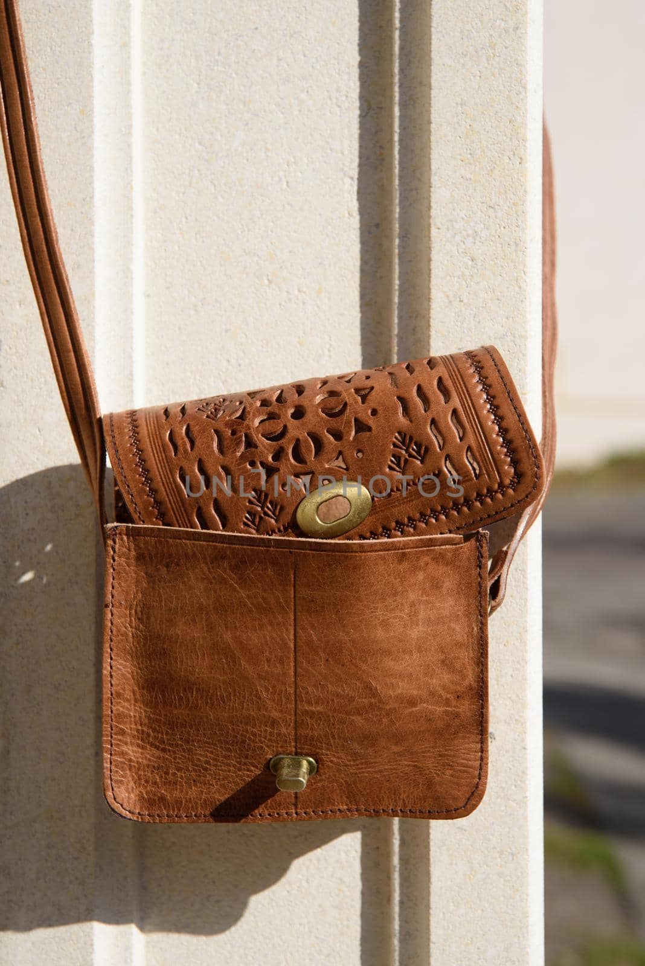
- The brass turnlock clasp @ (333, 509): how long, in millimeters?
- It's about 41 mm long.
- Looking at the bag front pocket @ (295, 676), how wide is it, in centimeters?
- The bag front pocket @ (295, 676): about 20.0 cm.
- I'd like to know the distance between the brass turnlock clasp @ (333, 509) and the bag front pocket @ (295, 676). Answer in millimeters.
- Around 90 mm, point to point.
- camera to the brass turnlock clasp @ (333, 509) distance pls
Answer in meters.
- About 0.484 m.
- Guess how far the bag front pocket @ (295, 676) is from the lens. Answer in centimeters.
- Approximately 47.4 cm.
